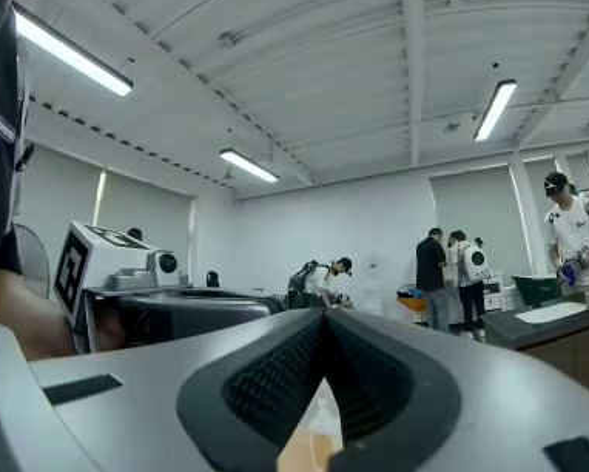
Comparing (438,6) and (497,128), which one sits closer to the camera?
(438,6)

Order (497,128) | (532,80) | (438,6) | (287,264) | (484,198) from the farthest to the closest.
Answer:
(287,264) > (484,198) > (497,128) > (532,80) > (438,6)

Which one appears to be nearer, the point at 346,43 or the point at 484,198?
the point at 346,43

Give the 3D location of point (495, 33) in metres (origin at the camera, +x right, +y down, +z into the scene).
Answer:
(1.613, -1.603, 1.021)

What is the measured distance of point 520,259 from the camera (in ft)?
9.008

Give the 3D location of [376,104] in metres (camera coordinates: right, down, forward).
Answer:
(0.881, -1.427, 2.170)

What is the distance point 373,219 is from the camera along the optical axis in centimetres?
381.7

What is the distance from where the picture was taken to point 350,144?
10.176ft

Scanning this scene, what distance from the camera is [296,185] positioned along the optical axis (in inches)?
172.31

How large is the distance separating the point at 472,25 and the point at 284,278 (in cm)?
442.7

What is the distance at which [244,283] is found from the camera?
476.1 cm

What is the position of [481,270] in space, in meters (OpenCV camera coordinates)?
(2.133, 0.488, 2.224)

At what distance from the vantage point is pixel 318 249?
419.7 cm

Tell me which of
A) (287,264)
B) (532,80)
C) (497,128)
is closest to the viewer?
(532,80)

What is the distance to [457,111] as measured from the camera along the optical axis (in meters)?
2.161

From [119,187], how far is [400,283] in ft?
14.930

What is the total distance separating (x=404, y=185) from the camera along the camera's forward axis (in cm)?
363.2

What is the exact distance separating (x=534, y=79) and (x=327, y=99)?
7.883 feet

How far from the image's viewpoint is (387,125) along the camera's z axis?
2592 millimetres

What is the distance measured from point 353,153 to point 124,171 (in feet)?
11.456

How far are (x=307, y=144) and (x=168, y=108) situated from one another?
6.014 feet

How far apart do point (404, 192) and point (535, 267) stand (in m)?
2.537

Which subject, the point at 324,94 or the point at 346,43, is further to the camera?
the point at 324,94
